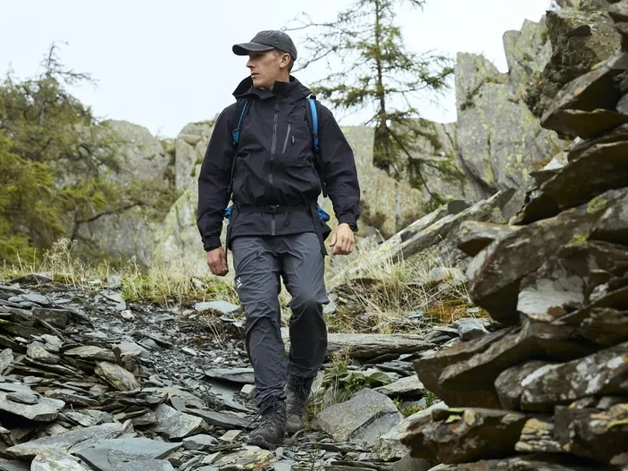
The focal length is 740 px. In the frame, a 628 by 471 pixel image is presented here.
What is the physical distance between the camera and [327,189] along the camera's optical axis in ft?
18.5

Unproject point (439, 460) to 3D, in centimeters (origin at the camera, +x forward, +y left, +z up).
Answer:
(315, -54, -96)

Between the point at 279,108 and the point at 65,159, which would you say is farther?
the point at 65,159

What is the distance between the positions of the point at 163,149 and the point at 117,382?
125ft

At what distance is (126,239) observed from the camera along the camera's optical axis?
1309 inches

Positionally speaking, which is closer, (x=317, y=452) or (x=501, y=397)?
(x=501, y=397)

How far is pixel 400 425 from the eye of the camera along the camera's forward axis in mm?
4731

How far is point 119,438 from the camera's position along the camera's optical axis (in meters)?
4.76

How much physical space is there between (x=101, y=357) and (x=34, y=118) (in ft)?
87.0

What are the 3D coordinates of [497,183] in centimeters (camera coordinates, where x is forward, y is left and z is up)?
(2534, -631, 179)

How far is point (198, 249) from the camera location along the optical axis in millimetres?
26795

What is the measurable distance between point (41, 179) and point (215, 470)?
20433 millimetres

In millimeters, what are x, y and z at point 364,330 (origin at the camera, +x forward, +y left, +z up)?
(8539, -590, -1097)

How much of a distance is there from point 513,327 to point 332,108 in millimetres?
20847

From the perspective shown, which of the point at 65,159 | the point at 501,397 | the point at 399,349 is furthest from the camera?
the point at 65,159

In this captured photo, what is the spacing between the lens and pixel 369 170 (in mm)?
24758

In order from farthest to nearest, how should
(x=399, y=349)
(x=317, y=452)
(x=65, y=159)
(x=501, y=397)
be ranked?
(x=65, y=159)
(x=399, y=349)
(x=317, y=452)
(x=501, y=397)

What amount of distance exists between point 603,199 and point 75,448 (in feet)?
11.3

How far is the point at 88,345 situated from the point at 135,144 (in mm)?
28272

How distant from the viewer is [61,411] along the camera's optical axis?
517cm

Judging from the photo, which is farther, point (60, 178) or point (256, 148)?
point (60, 178)

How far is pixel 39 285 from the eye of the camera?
1026 centimetres

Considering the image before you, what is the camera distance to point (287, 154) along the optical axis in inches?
208
